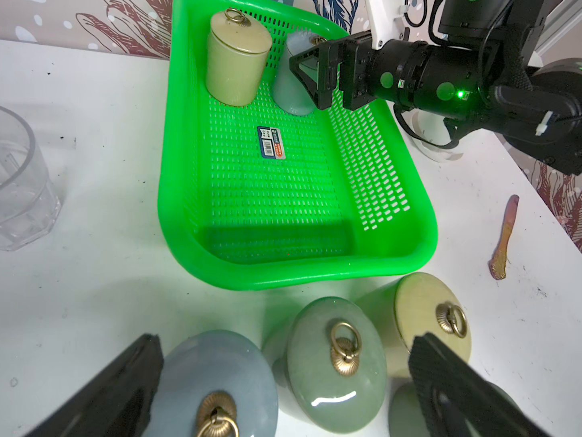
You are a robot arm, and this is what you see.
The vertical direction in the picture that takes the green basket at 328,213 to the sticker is up.
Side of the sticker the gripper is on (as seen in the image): right
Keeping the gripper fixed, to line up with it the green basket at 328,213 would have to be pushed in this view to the left.
